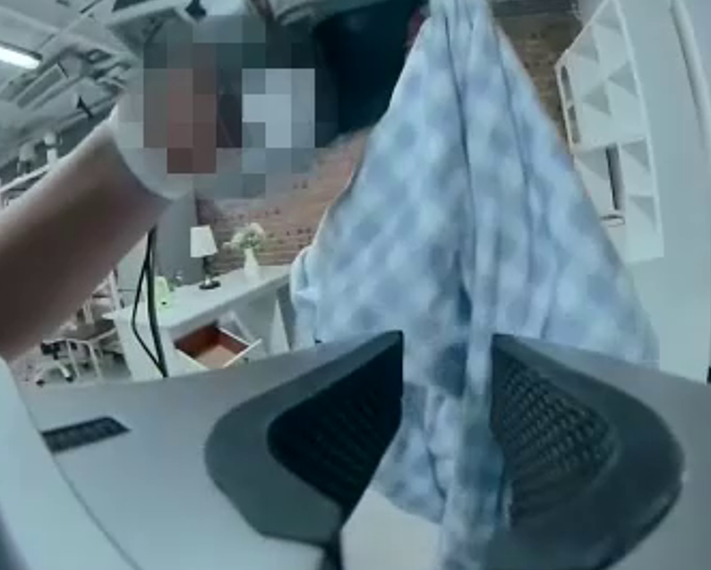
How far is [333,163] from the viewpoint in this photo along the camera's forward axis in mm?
2397

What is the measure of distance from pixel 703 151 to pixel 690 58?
0.41 m

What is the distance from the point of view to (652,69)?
702 mm

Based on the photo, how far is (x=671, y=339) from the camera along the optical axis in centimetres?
101.0

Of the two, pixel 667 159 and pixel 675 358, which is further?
pixel 675 358

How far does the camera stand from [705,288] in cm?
89.4

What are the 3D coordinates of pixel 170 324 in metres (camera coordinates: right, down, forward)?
(-0.849, 0.213, 1.536)

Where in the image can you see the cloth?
[455, 178]

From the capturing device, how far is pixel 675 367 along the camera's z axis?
1.04 metres

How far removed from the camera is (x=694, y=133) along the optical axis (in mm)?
721

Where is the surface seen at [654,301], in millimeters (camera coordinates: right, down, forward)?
(1157, 154, 987)

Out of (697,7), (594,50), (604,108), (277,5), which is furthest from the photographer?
(604,108)

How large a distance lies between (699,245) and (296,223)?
2582 mm

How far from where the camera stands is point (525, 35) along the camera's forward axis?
1.63m

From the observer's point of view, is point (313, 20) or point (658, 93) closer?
point (313, 20)

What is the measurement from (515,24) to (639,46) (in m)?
1.37

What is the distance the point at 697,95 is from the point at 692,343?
3.608ft

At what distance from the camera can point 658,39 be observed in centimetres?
64.5
